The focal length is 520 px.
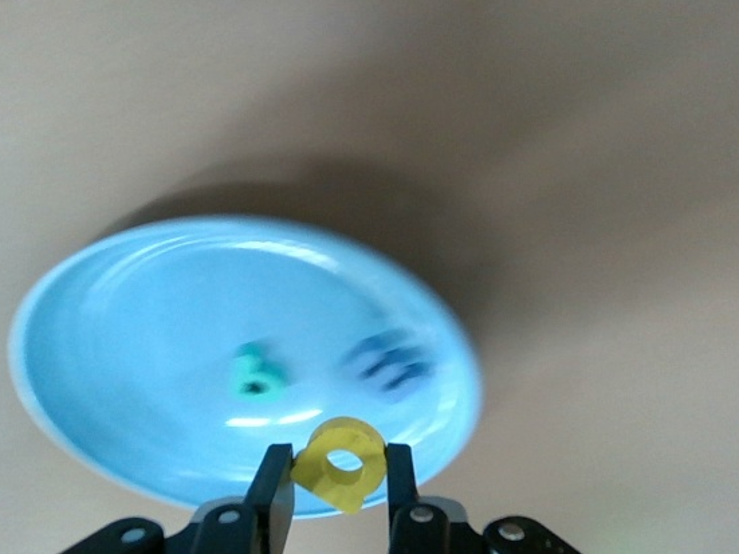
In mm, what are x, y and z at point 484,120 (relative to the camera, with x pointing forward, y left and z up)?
(177, -39, 53)

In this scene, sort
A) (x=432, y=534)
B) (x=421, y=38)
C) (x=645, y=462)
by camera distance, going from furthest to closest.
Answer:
(x=645, y=462) > (x=421, y=38) > (x=432, y=534)

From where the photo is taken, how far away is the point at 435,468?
258mm

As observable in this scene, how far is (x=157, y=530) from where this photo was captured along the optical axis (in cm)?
11.1

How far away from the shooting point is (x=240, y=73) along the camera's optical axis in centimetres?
16.6

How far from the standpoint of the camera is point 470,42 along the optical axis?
0.161 m

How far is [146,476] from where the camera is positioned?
0.268 metres

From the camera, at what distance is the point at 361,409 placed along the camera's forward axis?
0.855ft

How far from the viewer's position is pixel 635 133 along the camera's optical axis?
7.08 inches

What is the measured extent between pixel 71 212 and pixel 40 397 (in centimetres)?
8.7

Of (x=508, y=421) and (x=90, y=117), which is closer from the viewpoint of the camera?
(x=90, y=117)

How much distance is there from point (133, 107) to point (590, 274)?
186 millimetres

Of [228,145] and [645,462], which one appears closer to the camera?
[228,145]

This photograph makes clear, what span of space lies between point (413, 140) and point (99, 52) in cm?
10.4

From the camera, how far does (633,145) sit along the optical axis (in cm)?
18.3

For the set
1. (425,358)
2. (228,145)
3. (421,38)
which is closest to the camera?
(421,38)

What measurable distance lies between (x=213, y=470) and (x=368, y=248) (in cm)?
16.0

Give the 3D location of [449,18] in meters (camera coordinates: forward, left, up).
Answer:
(0.157, -0.024, 0.079)

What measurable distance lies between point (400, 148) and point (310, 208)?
4.1 centimetres

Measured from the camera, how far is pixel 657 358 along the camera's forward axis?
250 millimetres

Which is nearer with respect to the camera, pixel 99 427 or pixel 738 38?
pixel 738 38

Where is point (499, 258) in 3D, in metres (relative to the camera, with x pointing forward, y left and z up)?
(0.212, -0.053, 0.008)

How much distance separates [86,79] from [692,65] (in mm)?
196
